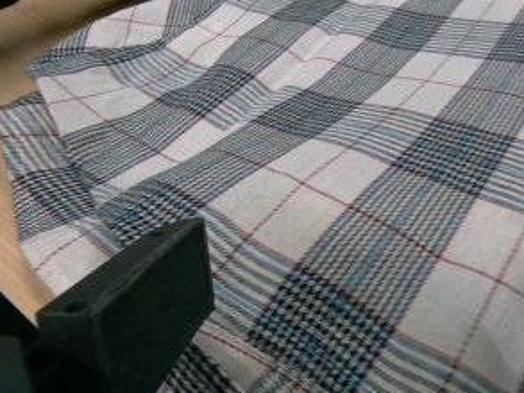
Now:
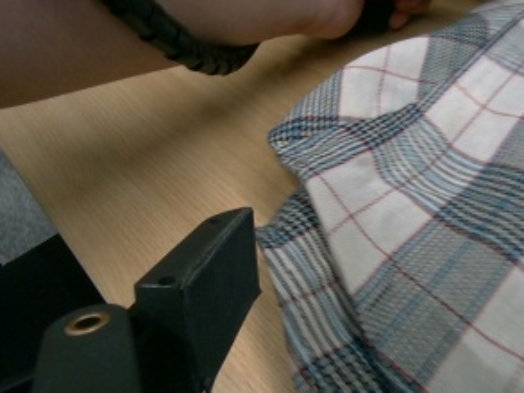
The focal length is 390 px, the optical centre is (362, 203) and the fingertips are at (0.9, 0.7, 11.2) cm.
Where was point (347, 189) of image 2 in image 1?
[77, 84]
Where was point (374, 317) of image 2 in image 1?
[82, 150]
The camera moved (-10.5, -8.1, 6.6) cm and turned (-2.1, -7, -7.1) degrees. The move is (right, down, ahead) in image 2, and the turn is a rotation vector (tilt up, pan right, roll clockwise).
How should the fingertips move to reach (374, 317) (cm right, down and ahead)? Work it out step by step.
Match in image 1: (82, 150)
Lens distortion: small
Corrected for the turn = (82, 150) rotated by (2.1, 7, 7.1) degrees = (156, 111)
Shift in x = 156 - 374 = -218 px
Pixels from centre = 156 - 362 = -206 px
Depth = (focal length * move right - pixels from centre * move ahead) / shift = (390 * (-10.5) - (-206) * 6.6) / (-218) = (-4095 - (-1359.6)) / (-218) = -2735.4 / (-218) = 12.5 cm
Right of the camera = (x - centre x) * depth / focal length = (374 - 362) * 12.5 / 390 = 0.4 cm
Down from the camera = (y - centre y) * depth / focal length = (317 - 203) * 12.5 / 390 = 3.7 cm
Offset = (right, down, depth) - fingertips = (0.4, 3.7, 12.5) - (0.9, 0.7, 11.2) = (-0.5, 3.0, 1.3) cm
Would closing now pinch that exact spot? no
